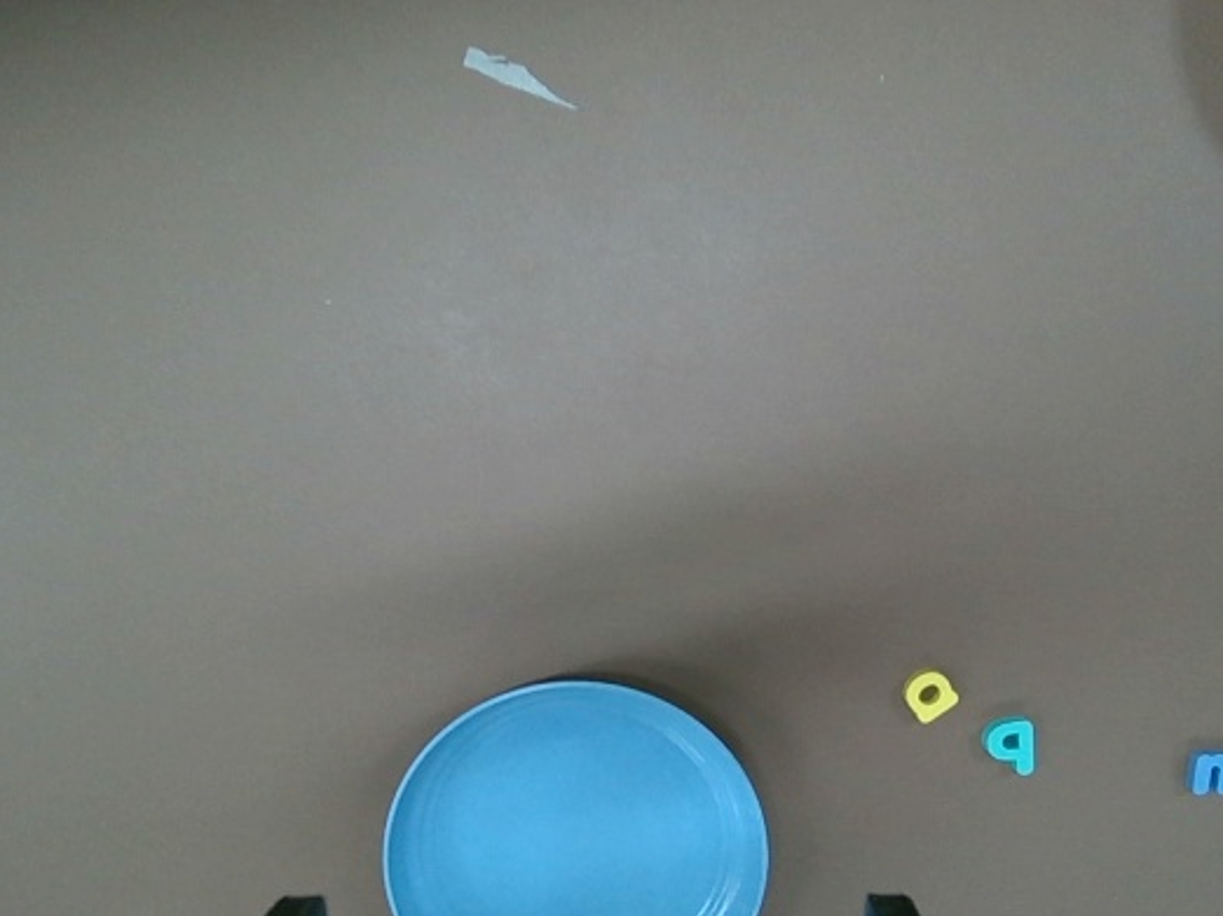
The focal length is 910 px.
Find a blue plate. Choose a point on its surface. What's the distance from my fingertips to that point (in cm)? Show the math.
Where the fingertips would meet: at (599, 915), depth ≈ 16.4 cm
Blue plate: at (579, 842), depth ≈ 48.4 cm
Forward = object depth - fingertip depth = 48.4 - 16.4 = 32.0 cm
Right of the fingertips ≈ -3.0 cm
Down from the fingertips ≈ 8.2 cm
Straight-line distance = √(forward² + right² + down²) = √(32.0² + (-3.0)² + 8.2²) = 33.2 cm
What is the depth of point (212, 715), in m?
0.469
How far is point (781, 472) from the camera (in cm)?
45.8
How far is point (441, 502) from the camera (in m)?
0.454
